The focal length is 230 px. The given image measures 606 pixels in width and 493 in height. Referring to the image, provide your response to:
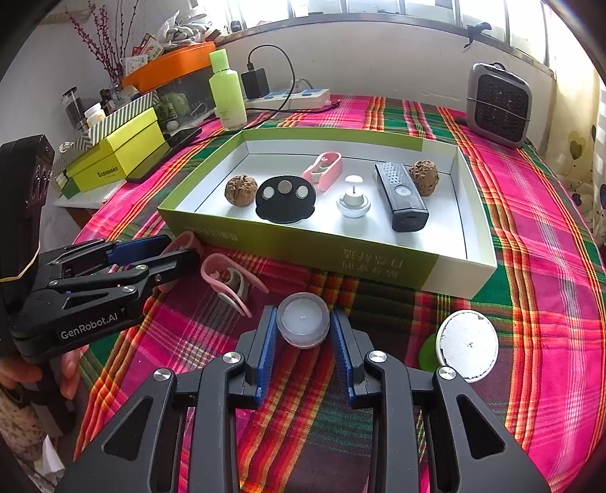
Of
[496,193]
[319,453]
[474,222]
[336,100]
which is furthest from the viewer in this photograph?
[336,100]

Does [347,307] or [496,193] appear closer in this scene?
[347,307]

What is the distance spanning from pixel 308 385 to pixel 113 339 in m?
0.16

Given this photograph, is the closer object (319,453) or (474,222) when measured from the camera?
(319,453)

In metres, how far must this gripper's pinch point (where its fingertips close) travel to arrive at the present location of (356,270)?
0.04

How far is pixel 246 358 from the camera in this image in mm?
80

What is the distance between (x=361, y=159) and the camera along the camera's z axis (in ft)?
0.74

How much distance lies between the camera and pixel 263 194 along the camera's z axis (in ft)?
0.58

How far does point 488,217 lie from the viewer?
6.18 inches

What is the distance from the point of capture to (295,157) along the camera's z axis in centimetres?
24.4

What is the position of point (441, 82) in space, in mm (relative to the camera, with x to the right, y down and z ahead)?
(337, -412, 366)

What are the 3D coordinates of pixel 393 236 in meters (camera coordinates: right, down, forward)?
(0.065, -0.013, 0.156)

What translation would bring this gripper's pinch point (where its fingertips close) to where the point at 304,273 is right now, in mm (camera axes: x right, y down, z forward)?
(1, -24, 20)

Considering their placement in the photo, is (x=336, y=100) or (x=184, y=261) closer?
(x=184, y=261)

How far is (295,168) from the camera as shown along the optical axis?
22.9 cm

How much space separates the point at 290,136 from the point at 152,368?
24.9 centimetres

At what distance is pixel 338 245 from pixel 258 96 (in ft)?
1.47

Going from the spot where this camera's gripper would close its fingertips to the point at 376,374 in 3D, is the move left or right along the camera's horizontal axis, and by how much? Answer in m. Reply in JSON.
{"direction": "right", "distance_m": 0.026}

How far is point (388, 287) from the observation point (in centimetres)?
13.4

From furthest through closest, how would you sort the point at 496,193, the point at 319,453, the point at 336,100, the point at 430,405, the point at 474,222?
the point at 336,100 > the point at 496,193 > the point at 474,222 > the point at 319,453 > the point at 430,405

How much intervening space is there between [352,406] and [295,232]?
9.0 centimetres

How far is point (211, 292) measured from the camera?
15.2 centimetres

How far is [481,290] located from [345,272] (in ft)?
0.31

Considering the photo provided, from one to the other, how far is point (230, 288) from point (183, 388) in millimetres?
72

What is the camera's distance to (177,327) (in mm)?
137

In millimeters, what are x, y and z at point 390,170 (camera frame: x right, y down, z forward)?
(72, -68, 170)

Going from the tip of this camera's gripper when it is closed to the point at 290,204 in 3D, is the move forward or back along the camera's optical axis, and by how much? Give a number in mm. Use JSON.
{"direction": "forward", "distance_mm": 42}
